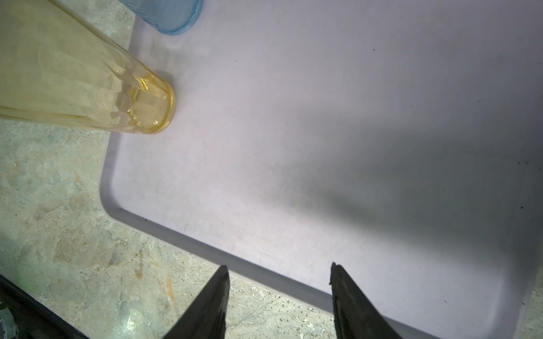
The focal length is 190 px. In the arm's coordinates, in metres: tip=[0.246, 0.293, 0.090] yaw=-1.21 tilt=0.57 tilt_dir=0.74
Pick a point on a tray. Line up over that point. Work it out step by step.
Tray: at (349, 145)
Spot straight below the gripper: (296, 232)
Gap right in the picture ≈ 0.046 m
Gap up in the picture ≈ 0.071 m
Picture right, in the arm's axes = (cos(yaw), sin(yaw)) = (cos(-1.21), sin(-1.21)) = (0.353, -0.936)
Picture up, in the arm's axes = (-sin(yaw), cos(yaw)) = (0.936, 0.353)
Move = gap right * picture right + gap up * picture up = 0.046 * (0.353, -0.936) + 0.071 * (0.936, 0.353) = (0.083, -0.018) m
Goal = tip + move = (0.246, 0.293) + (0.083, -0.018) = (0.329, 0.275) m
Distance to move = sqrt(0.083^2 + (-0.018)^2) = 0.085 m
Lined up to begin with (within 0.02 m)? 0.085 >= 0.02, so no
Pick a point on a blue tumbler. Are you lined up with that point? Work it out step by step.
Blue tumbler: at (170, 15)
Spot straight below the gripper: (296, 232)
Gap right in the picture ≈ -0.115 m
Gap up in the picture ≈ 0.190 m
Picture right, in the arm's axes = (cos(yaw), sin(yaw)) = (cos(-1.21), sin(-1.21)) = (0.353, -0.936)
Picture up, in the arm's axes = (-sin(yaw), cos(yaw)) = (0.936, 0.353)
Move = gap right * picture right + gap up * picture up = -0.115 * (0.353, -0.936) + 0.190 * (0.936, 0.353) = (0.137, 0.175) m
Goal = tip + move = (0.246, 0.293) + (0.137, 0.175) = (0.383, 0.468) m
Distance to move = sqrt(0.137^2 + 0.175^2) = 0.222 m
Lined up (within 0.02 m)? 0.222 >= 0.02, so no
